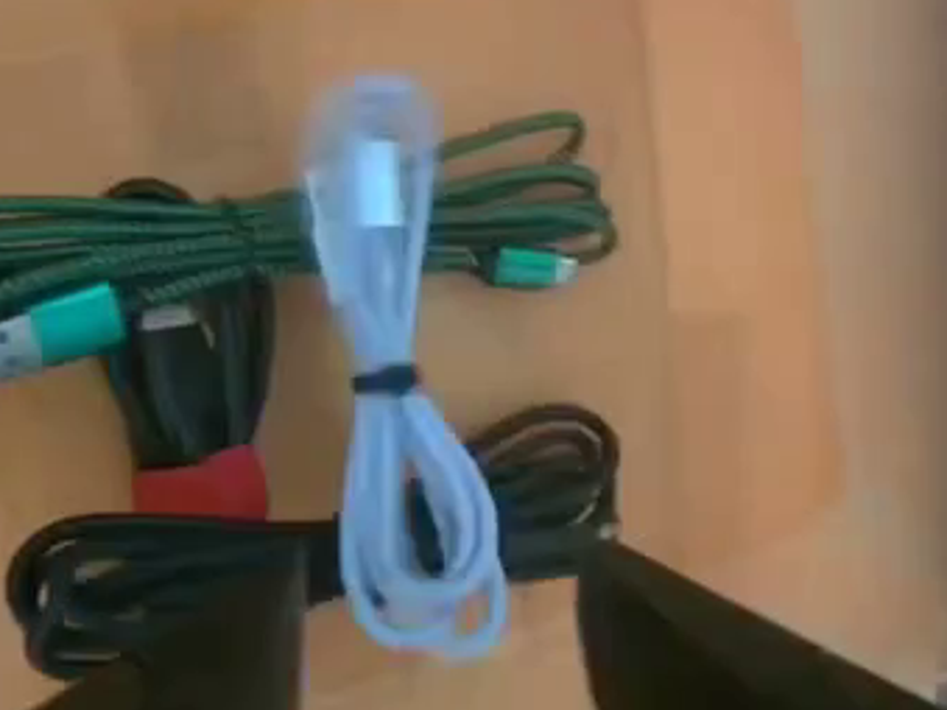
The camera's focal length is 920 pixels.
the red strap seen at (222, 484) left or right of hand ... left
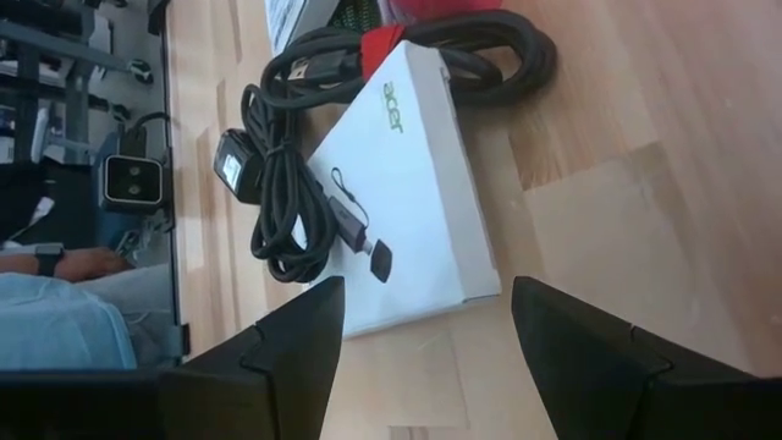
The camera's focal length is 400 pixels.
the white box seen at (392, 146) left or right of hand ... left
